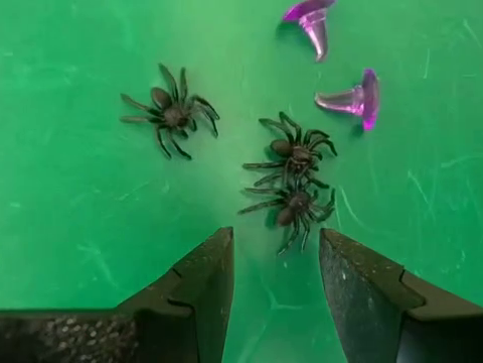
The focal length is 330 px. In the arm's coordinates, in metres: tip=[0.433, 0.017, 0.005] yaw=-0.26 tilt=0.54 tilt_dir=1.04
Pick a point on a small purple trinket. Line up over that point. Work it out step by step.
Small purple trinket: pixel (356, 101)
Spot straight below the gripper: (273, 241)
Offset right in the image ~ 0.034 m
Offset up in the image ~ 0.055 m
Image right, in the arm's axes = (cos(yaw), sin(yaw)) = (cos(-0.26), sin(-0.26)) = (0.966, -0.257)
Image up, in the arm's axes = (-sin(yaw), cos(yaw)) = (0.257, 0.966)
Move = offset right * image right + offset up * image up = 0.034 * (0.966, -0.257) + 0.055 * (0.257, 0.966) = (0.047, 0.044) m
New position = tip + move = (0.433, 0.017) + (0.047, 0.044) = (0.480, 0.061) m
Length of the move = sqrt(0.047**2 + 0.044**2) = 0.064 m
Already lined up (within 0.02 m)? 0.064 >= 0.02, so no
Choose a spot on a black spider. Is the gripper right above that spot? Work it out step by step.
Black spider: pixel (175, 109)
Spot straight below the gripper: (273, 241)
Offset right in the image ~ -0.035 m
Offset up in the image ~ 0.047 m
Image right, in the arm's axes = (cos(yaw), sin(yaw)) = (cos(-0.26), sin(-0.26)) = (0.966, -0.257)
Image up, in the arm's axes = (-sin(yaw), cos(yaw)) = (0.257, 0.966)
Move = offset right * image right + offset up * image up = -0.035 * (0.966, -0.257) + 0.047 * (0.257, 0.966) = (-0.022, 0.054) m
New position = tip + move = (0.433, 0.017) + (-0.022, 0.054) = (0.411, 0.071) m
Length of the move = sqrt((-0.022)**2 + 0.054**2) = 0.058 m
Lined up (within 0.02 m)? 0.058 >= 0.02, so no
